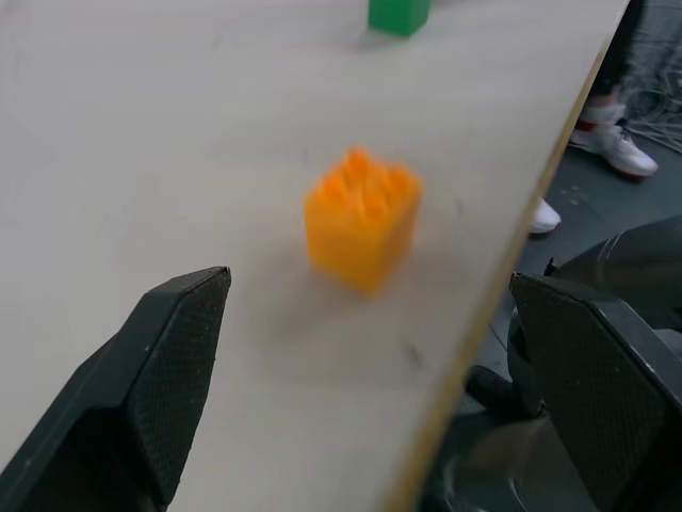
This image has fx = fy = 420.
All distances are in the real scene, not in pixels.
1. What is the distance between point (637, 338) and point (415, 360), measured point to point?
76 millimeters.
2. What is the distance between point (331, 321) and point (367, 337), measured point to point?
14 millimeters.
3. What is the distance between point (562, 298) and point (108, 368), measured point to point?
82 millimeters.
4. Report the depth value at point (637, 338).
67 millimeters.
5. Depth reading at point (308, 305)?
151 millimeters.
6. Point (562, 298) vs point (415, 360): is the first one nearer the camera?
Yep.
